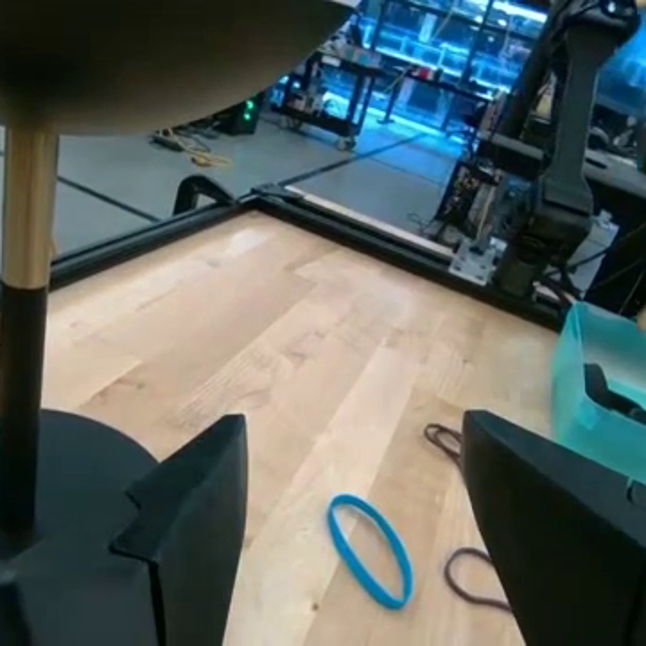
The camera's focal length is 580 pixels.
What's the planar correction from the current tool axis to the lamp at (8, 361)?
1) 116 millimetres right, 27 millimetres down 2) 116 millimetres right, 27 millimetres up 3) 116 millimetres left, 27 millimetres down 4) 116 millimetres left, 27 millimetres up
3) 116 millimetres left, 27 millimetres down

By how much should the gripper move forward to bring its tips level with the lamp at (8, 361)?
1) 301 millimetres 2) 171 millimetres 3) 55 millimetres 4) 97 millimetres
4) 97 millimetres

